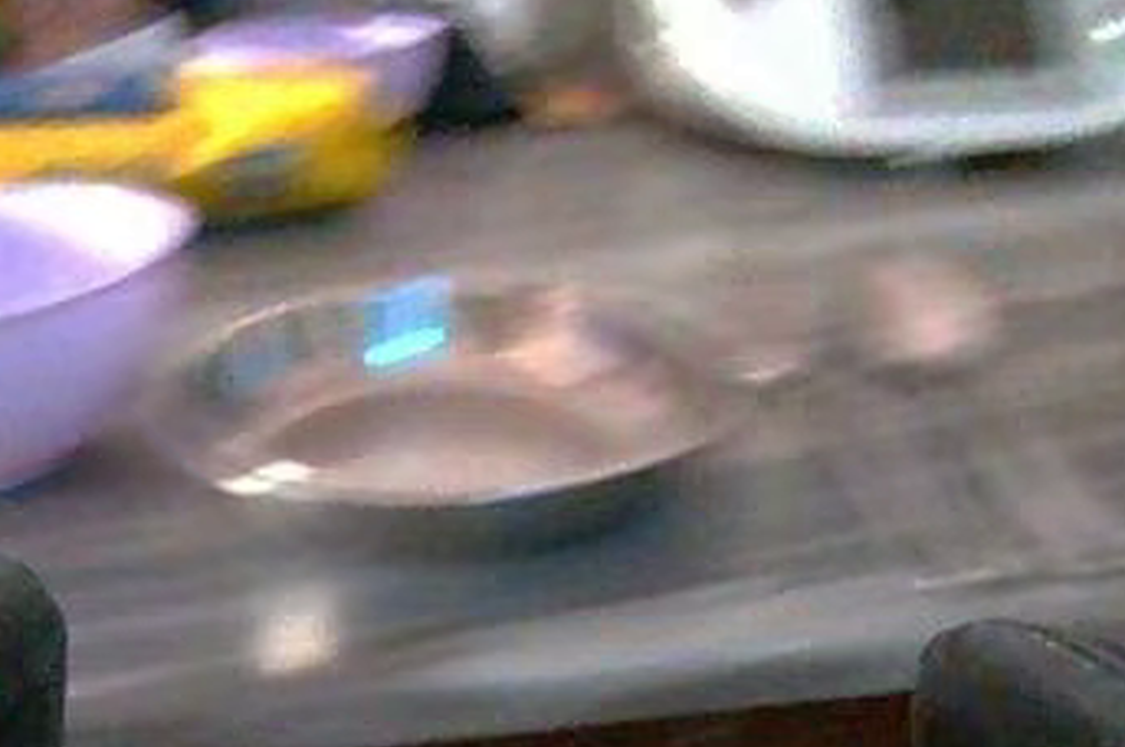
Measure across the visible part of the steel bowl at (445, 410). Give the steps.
Actual span ~ 15.3 cm
Endpoints: (156, 395), (723, 426)
Apparent span = sqrt((723 - 156)**2 + (426 - 395)**2) = 568 px
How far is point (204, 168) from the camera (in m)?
0.566
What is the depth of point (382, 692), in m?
0.295
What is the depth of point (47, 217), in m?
0.421
